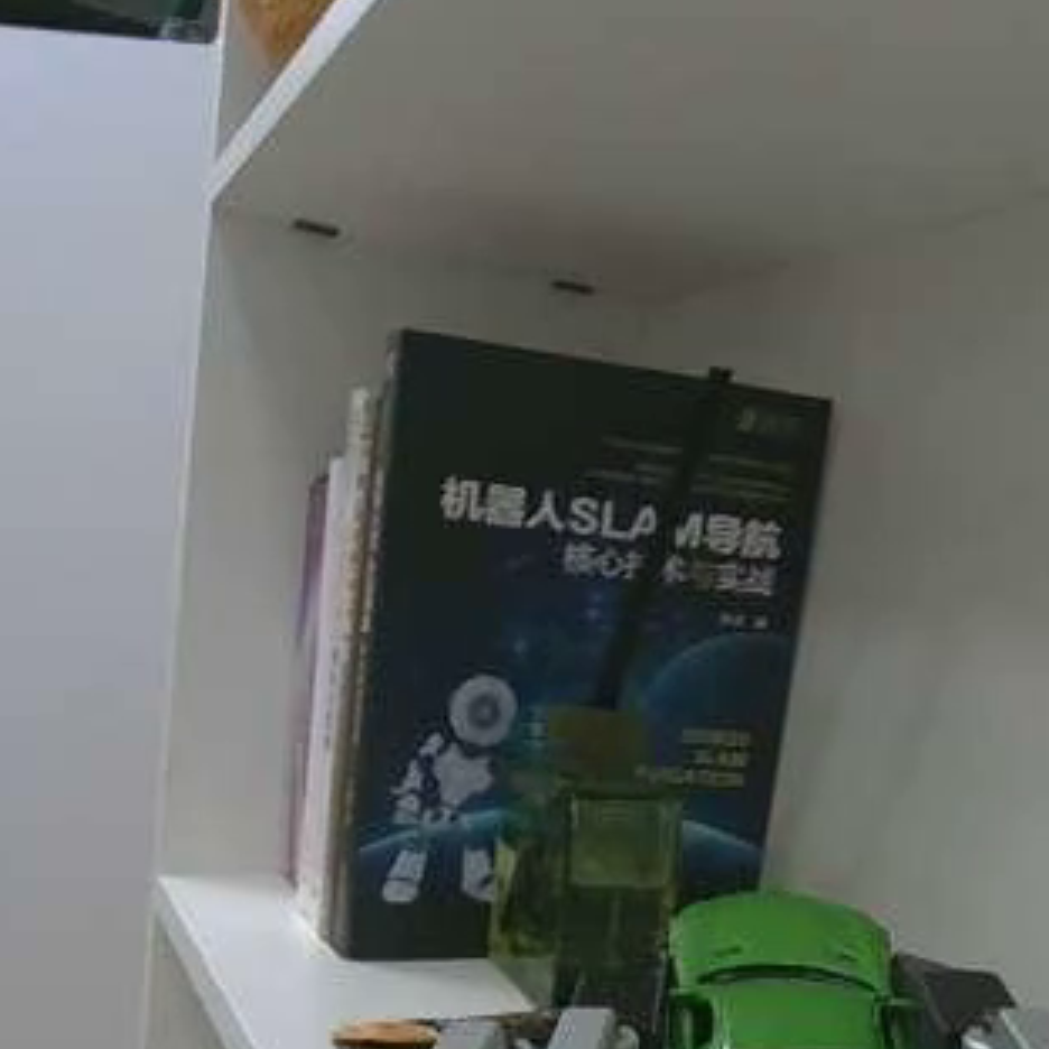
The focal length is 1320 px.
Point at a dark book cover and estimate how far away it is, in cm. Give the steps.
Pixel: (529, 462)
Opposite edges: (369, 642), (785, 698)
Size in pixels = sqrt((785 - 369)**2 + (698 - 642)**2) = 420 px
Real size ~ 19.4 cm
Distance = focal length * real size / size in pixels = 1320 * 19.4 / 420 = 61.0 cm
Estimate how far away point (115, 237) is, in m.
0.987
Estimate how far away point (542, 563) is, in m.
0.583
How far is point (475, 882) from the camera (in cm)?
59.0
